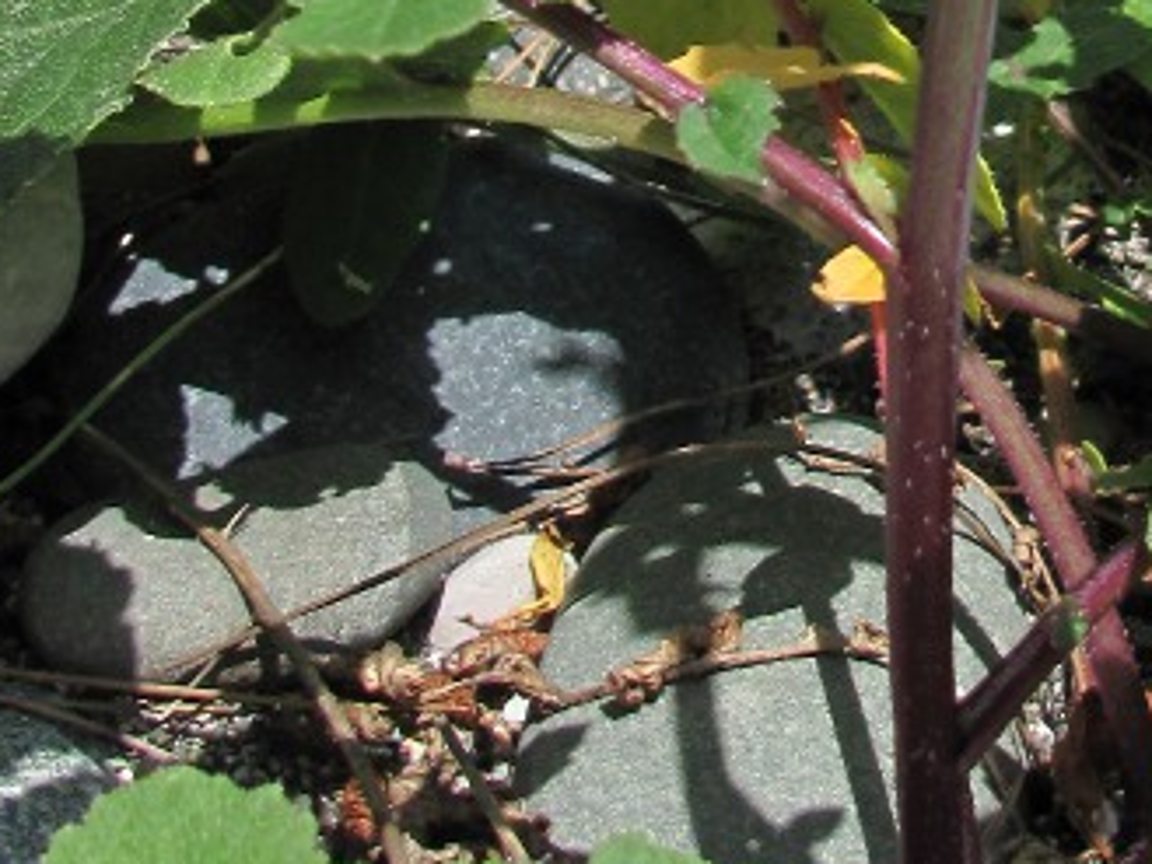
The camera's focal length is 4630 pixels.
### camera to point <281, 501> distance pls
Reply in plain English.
Measured from the camera, point <281, 501> is 69.6 cm away.

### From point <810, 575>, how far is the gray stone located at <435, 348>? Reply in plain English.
The distance separating point <810, 575> and the gray stone located at <435, 348> is roughly 7.6 cm.

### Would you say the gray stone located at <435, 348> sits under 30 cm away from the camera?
No.

